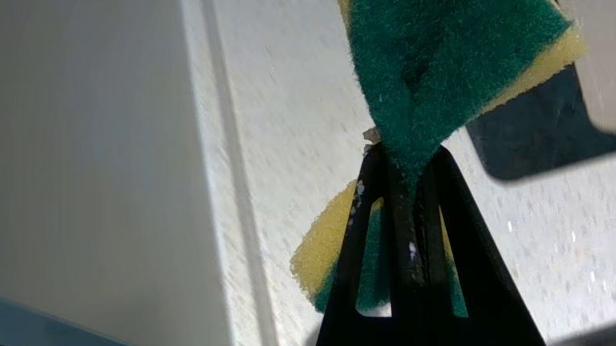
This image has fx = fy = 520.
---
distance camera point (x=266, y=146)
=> Point (x=266, y=146) sits about 369 mm away.
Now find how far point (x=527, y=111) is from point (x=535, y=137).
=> About 23 mm, straight-line.
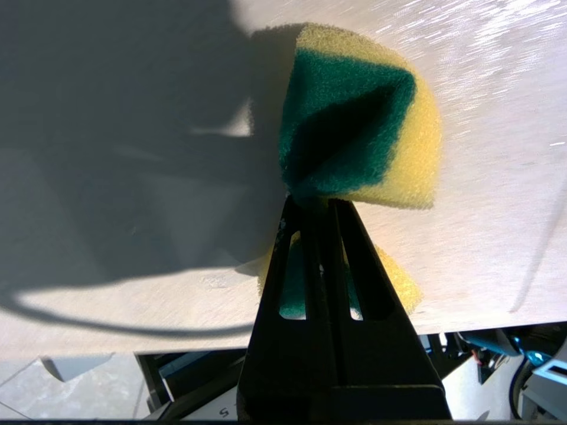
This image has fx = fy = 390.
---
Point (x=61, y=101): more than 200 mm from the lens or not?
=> No.
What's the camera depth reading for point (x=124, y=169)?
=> It's 138 mm away.
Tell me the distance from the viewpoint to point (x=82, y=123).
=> I'd estimate 128 mm.
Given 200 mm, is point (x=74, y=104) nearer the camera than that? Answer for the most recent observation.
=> Yes.
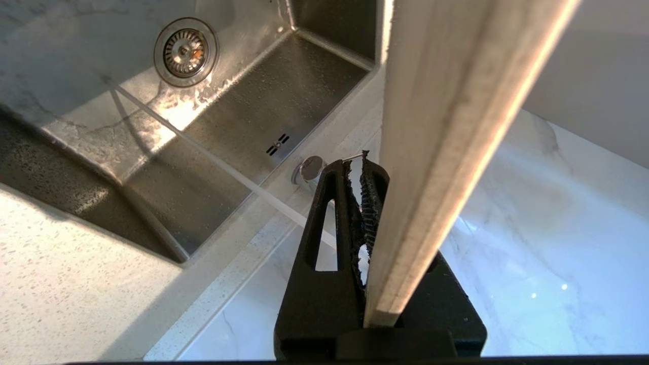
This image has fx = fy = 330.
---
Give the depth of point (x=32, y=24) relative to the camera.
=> It's 367 mm away.
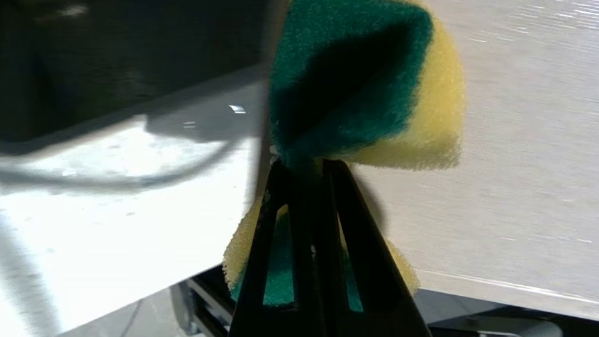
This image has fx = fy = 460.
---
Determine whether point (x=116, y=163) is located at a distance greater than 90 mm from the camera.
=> Yes.
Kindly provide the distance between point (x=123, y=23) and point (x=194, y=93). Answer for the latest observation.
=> Straight line: 41 mm.
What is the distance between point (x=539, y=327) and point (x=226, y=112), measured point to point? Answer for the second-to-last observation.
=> Just about 655 mm.
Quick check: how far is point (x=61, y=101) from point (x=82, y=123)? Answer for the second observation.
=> My estimate is 9 mm.
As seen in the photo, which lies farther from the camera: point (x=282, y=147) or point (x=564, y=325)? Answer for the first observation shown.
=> Point (x=282, y=147) is farther.
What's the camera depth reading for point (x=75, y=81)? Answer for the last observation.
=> It's 187 mm away.
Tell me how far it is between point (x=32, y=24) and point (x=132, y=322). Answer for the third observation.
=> roughly 394 mm
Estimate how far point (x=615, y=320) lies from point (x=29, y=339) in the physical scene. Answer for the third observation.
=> It comes to 786 mm.
